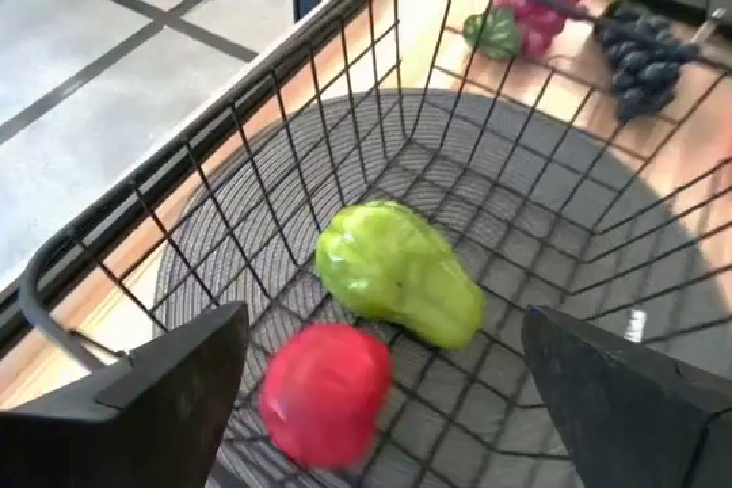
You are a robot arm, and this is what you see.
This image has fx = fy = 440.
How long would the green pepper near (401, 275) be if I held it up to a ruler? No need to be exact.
Judging from the image, the green pepper near (401, 275) is about 4 inches long.
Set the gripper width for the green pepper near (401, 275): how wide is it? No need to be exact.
The green pepper near (401, 275) measures 2 inches across.
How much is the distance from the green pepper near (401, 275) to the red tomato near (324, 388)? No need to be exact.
The segment joining the green pepper near (401, 275) and the red tomato near (324, 388) has a length of 3 inches.
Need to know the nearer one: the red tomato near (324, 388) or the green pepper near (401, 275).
The nearer to the camera, of the red tomato near (324, 388) and the green pepper near (401, 275), is the red tomato.
